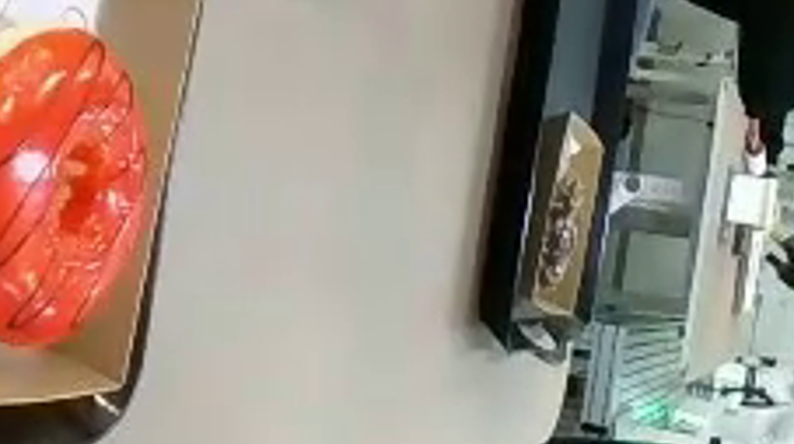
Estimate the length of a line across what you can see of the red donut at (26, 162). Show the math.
Real span ≈ 9.0 cm
Edges: (24, 33), (24, 344)
Span in pixels = 344 - 33 = 311 px
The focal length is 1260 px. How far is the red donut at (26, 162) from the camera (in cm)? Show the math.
Distance = focal length · real span / span in pixels = 1260 · 9.0 / 311 = 36.5 cm
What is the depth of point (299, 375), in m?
0.628
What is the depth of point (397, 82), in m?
0.701
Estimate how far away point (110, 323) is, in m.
0.399
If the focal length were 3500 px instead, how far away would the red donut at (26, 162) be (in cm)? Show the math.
Distance = focal length · real span / span in pixels = 3500 · 9.0 / 311 = 101.3 cm
